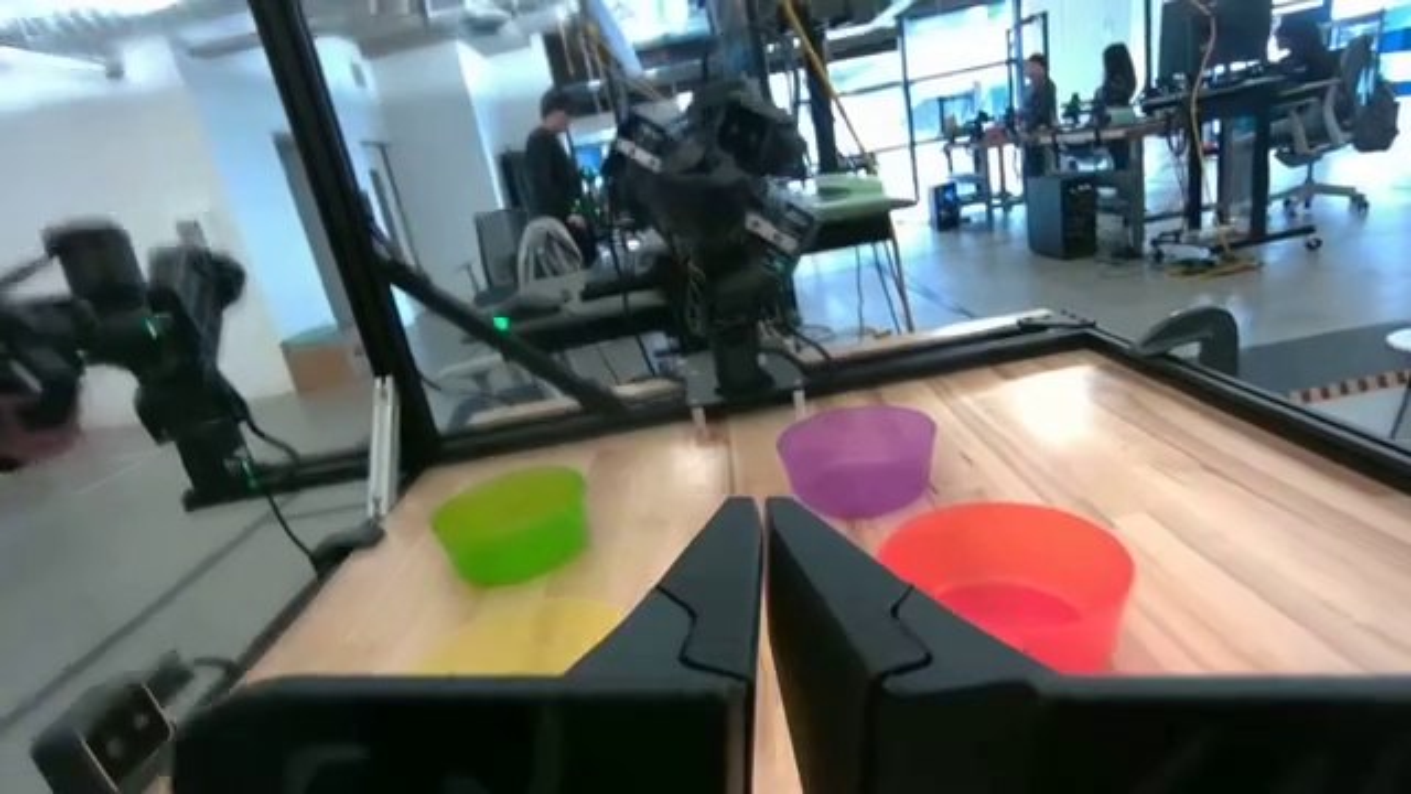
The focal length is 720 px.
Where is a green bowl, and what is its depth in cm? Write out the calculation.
Position in the image: (508, 554)
Endpoints: (448, 553), (582, 502)
Apparent span = sqrt((582 - 448)^2 + (553 - 502)^2) = 143 px
Real span ≈ 10.1 cm
Distance from the camera = focal length * real span / apparent span = 720 * 10.1 / 143 = 50.9 cm
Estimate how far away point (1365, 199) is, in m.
4.463
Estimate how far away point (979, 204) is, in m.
5.115
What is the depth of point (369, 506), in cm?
68.1
